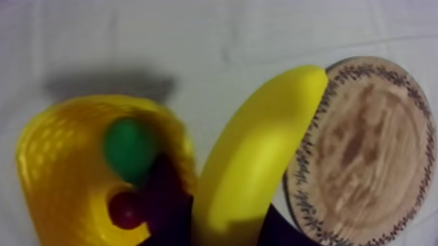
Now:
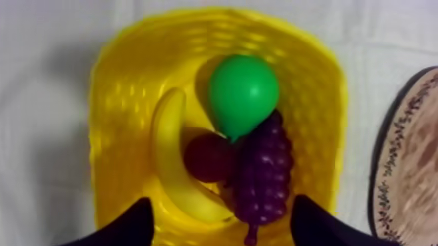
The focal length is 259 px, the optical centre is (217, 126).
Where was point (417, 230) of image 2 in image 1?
[360, 224]
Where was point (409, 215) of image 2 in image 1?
[344, 213]
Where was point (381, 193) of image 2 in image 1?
[299, 201]
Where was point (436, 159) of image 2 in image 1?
[364, 153]
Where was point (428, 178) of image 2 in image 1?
[358, 174]
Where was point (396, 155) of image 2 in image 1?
[307, 162]
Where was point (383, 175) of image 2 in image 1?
[297, 184]
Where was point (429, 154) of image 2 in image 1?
[353, 151]
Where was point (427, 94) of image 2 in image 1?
[333, 93]
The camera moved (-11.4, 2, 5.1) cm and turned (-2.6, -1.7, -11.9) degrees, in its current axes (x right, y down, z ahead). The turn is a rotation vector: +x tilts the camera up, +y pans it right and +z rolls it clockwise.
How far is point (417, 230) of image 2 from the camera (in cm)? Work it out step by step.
Match in image 1: (360, 224)
Lens distortion: too large to triangulate
Depth by eye: about 28.8 cm
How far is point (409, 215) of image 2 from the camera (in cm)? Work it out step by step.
Match in image 1: (344, 213)
Lens distortion: too large to triangulate
Depth by eye: about 28.8 cm
